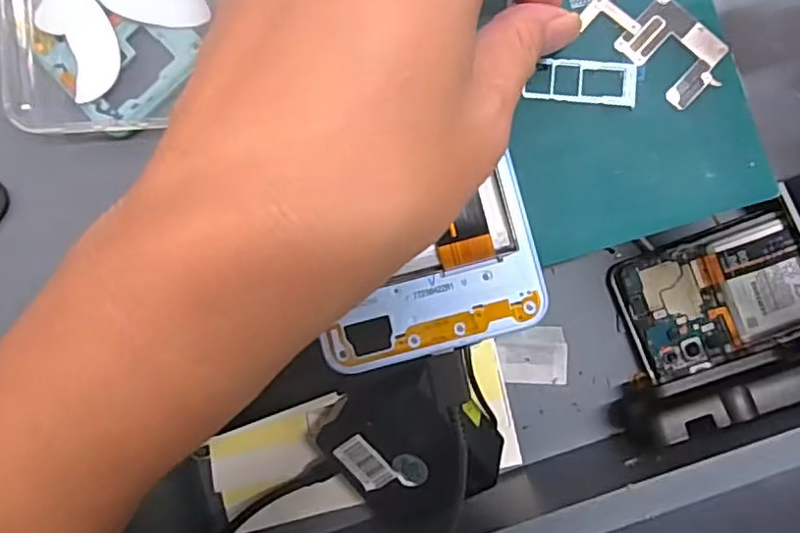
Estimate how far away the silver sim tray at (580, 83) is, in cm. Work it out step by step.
Edge pixels: (528, 81), (636, 92)
Actual size ≈ 3.8 cm
Size in pixels = √((636 - 528)² + (92 - 81)²) = 109 px
Focal length ≈ 620 px
Distance = focal length · actual size / size in pixels = 620 · 3.8 / 109 = 21.6 cm
